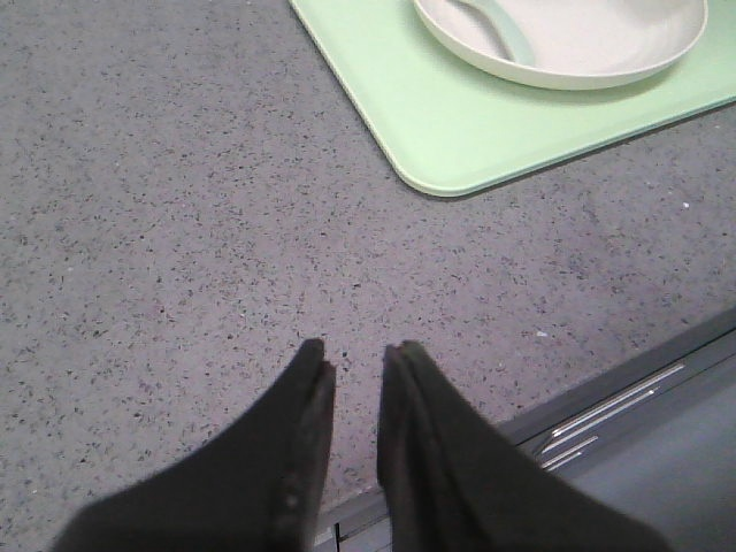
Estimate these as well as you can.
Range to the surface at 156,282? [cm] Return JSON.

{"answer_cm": 31.1}

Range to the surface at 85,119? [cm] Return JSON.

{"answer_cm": 38.2}

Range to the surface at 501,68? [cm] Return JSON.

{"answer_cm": 38.6}

